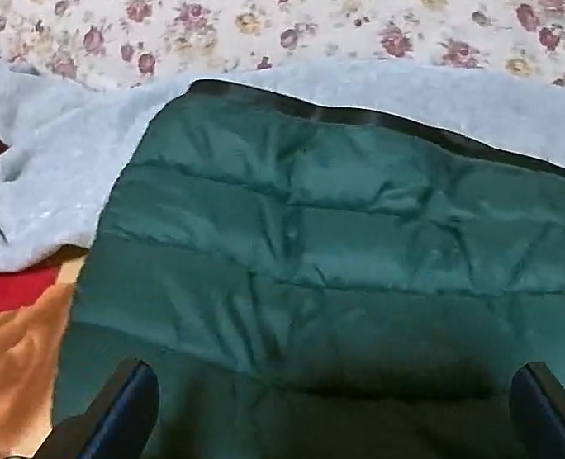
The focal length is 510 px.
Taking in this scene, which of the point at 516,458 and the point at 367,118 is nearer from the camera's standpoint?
the point at 516,458

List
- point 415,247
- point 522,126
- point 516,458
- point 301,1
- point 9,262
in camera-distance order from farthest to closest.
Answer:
point 301,1 → point 522,126 → point 9,262 → point 415,247 → point 516,458

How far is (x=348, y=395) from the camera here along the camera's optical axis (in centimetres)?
15.9

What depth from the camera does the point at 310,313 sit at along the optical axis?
0.18m

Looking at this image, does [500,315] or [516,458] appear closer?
[516,458]

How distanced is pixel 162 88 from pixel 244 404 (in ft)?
1.15

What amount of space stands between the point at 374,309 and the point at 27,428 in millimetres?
187

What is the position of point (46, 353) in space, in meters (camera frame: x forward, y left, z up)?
(0.268, 0.138, -0.070)

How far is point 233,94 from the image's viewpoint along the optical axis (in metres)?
0.24

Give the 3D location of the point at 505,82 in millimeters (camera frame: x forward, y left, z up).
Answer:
(407, -195, 131)

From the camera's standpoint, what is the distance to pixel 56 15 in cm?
48.8

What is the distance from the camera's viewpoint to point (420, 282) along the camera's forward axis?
0.619ft

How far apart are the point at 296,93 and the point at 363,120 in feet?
0.70

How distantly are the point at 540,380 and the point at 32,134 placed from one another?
46.3cm

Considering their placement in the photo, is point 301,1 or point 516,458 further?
point 301,1

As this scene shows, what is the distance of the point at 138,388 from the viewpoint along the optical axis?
0.10 meters

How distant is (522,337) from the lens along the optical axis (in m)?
0.16

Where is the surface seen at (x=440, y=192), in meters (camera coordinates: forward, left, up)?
(0.219, -0.070, 0.017)

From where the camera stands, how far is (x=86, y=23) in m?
0.48

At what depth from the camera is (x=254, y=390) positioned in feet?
0.53

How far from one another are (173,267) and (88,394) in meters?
0.06

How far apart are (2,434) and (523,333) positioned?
257mm

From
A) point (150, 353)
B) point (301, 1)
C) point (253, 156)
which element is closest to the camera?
point (150, 353)
